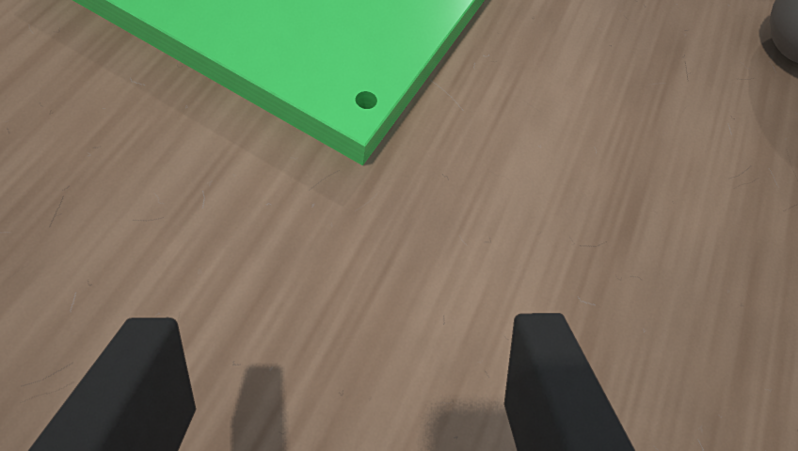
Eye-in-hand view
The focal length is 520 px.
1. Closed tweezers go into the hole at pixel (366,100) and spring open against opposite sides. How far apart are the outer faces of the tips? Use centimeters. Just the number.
0.7
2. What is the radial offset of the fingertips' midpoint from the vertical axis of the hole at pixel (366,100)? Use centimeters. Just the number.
8.6
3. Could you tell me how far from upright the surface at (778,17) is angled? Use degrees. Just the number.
14
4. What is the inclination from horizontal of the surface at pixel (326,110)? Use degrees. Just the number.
0
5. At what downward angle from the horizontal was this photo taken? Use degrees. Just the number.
64
